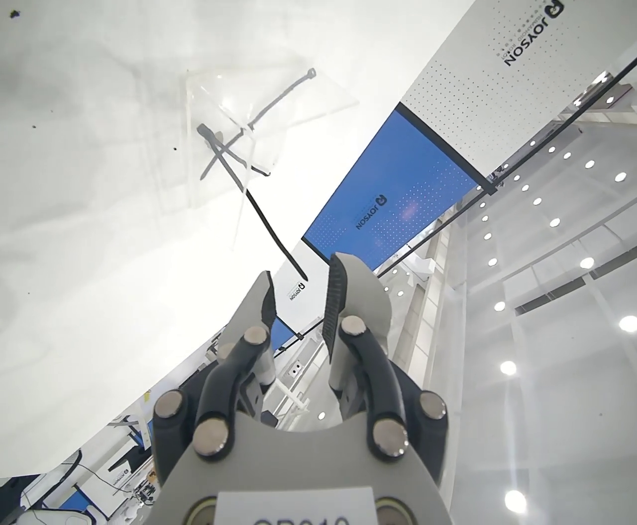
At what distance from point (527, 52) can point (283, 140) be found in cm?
156.1

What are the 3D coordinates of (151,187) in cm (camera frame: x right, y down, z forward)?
(-8.9, -3.8, 13.2)

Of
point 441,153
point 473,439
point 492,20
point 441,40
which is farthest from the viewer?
point 473,439

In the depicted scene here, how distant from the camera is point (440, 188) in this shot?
1540 mm

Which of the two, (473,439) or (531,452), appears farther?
(473,439)

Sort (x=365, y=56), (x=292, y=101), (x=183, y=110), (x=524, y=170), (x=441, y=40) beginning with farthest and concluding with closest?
1. (x=524, y=170)
2. (x=441, y=40)
3. (x=365, y=56)
4. (x=292, y=101)
5. (x=183, y=110)

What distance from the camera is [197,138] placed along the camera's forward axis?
0.13 meters

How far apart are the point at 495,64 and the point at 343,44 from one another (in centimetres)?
150.7

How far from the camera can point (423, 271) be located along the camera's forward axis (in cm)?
537.1

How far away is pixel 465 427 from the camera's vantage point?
3.16 m

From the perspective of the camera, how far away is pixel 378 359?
0.238 ft

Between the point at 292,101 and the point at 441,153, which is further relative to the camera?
the point at 441,153

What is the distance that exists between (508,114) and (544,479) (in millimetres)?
3423

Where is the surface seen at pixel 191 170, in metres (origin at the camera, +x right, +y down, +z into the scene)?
(-0.074, -0.052, 0.148)

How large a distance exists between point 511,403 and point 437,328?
1.75m

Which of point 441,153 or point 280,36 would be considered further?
point 441,153

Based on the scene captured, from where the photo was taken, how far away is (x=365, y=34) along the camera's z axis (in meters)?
0.17

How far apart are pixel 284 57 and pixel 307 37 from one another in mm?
19

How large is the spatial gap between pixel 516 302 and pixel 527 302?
157mm

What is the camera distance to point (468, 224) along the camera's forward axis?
19.307 feet

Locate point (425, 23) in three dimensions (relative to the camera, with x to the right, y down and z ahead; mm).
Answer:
(114, -234, 225)

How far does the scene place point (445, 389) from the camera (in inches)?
148.26

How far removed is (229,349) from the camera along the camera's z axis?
0.08m
